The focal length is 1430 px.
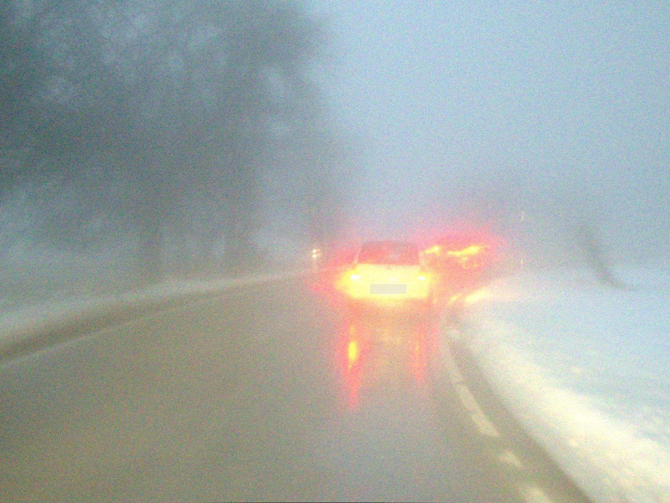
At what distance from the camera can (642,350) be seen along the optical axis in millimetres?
19064

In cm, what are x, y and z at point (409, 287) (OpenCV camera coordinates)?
(136, 65, 2609)

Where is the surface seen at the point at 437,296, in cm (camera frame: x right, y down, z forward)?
(187, 81, 2613)

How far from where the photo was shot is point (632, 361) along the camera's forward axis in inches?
679

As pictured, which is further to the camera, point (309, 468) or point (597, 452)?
point (597, 452)

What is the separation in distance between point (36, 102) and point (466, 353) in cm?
825

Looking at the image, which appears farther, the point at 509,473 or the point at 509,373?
the point at 509,373

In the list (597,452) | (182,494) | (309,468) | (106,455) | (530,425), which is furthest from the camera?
(530,425)

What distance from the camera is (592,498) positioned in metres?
8.33

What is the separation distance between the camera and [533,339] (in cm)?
1884

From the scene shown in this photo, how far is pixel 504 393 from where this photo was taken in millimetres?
13610

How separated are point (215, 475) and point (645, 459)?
2878 millimetres

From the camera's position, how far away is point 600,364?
1612cm

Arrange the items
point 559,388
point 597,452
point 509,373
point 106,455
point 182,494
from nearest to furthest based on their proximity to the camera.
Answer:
point 182,494
point 106,455
point 597,452
point 559,388
point 509,373

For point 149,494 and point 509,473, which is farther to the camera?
point 509,473

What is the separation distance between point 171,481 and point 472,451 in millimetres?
2399

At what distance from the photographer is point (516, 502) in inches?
322

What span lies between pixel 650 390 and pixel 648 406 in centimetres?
167

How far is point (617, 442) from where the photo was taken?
10.3 metres

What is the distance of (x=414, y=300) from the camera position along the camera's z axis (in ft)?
85.6

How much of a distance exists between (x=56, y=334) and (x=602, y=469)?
11.2 metres

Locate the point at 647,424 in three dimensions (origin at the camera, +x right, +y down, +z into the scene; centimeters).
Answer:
(233, 128, 1076)

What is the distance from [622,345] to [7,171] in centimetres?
1061
